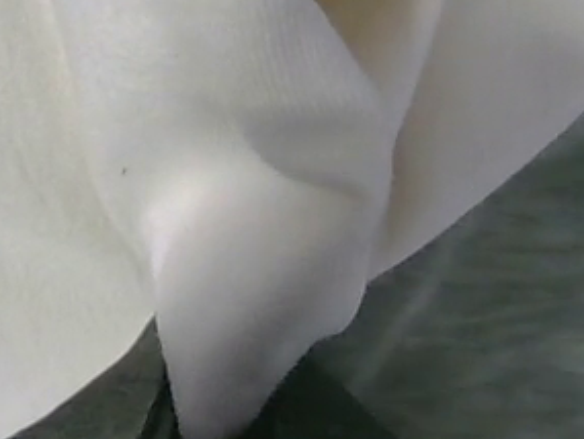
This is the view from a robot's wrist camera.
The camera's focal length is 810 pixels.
**please estimate depth for the surface at (42, 33)
In cm, please. Use a full sentence.**
Relative to the camera, the surface at (42, 33) sits at a depth of 13.1cm.

**What is the depth value of the surface at (425, 228) in cm? Use a full sentence.**
The estimated depth of the surface at (425, 228) from the camera is 13.5cm.

**When you look at this picture and think about how far things are from the camera, which would you say is nearer, the surface at (443, 343) or the surface at (33, 105)? Use a full sentence.**
When the surface at (443, 343) and the surface at (33, 105) are compared by distance to the camera, the closer is the surface at (33, 105).

**Give me the range from the camera to the surface at (394, 343). In cm, please. Use a full sentence.**
Seen from the camera, the surface at (394, 343) lies at a depth of 16.3cm.

**Straight-line distance, the surface at (425, 228) to the surface at (484, 247) in cm? Use a full sentence.**
Measured point to point, the surface at (425, 228) and the surface at (484, 247) are 1.8cm apart.

**What's the spatial distance between the surface at (42, 33) and the surface at (33, 105) in cm? Use a full sentence.**
The 3D distance between the surface at (42, 33) and the surface at (33, 105) comes to 1.3cm.

**What distance is the surface at (560, 265) from the camera at in cm? Use a full sentence.**
Relative to the camera, the surface at (560, 265) sits at a depth of 14.6cm.

**Is it more than 10cm from the camera to the surface at (484, 247)?**
Yes

